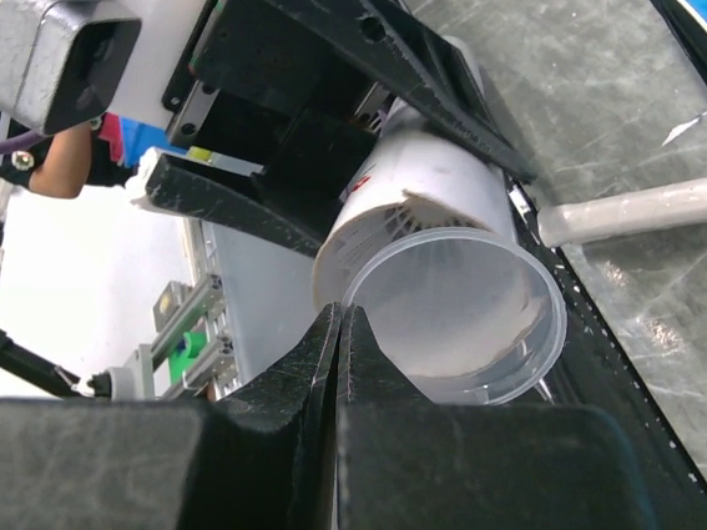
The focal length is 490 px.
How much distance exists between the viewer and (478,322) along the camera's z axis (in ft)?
0.52

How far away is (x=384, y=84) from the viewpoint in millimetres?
175

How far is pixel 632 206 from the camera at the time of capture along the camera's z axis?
30.9cm

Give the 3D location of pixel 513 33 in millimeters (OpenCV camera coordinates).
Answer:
(153, -222, 458)

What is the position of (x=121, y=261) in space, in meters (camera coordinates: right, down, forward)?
(-1.122, -0.019, 2.377)

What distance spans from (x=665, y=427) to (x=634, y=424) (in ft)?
0.06

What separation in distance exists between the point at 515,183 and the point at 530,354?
1.027ft

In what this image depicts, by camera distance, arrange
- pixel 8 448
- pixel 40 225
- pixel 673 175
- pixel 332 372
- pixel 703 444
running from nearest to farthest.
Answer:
1. pixel 8 448
2. pixel 332 372
3. pixel 703 444
4. pixel 673 175
5. pixel 40 225

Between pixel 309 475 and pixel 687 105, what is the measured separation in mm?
391

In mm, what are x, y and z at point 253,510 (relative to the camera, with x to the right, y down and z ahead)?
(-10, 24, 49)

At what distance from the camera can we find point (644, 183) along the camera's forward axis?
35.1 centimetres

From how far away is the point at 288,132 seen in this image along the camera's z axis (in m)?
0.22

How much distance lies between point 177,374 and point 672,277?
81.1cm

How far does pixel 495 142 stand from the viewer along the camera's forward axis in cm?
18.0

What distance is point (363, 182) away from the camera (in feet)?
0.56

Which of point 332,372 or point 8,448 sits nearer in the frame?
point 8,448

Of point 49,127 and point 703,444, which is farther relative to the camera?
point 703,444

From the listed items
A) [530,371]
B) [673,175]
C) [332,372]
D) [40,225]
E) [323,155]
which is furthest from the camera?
[40,225]

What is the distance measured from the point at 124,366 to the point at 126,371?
0.01m

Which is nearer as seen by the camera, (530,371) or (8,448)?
(8,448)

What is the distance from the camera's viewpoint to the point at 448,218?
0.14 m

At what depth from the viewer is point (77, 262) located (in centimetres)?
229.2

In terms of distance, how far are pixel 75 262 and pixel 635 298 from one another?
2.45 meters
